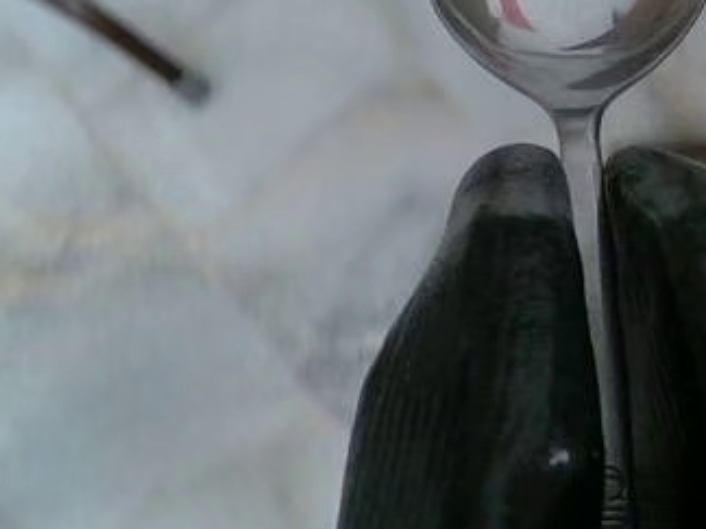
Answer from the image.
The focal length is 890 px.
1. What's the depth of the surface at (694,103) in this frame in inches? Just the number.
31.2
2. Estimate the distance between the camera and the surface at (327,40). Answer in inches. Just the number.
31.1
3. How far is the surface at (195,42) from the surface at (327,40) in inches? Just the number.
4.6
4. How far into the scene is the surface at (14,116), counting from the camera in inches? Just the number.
30.3
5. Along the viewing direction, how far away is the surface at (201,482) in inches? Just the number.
27.6
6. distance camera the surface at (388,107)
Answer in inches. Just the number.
30.4
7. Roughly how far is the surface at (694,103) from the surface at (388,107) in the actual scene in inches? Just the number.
11.4
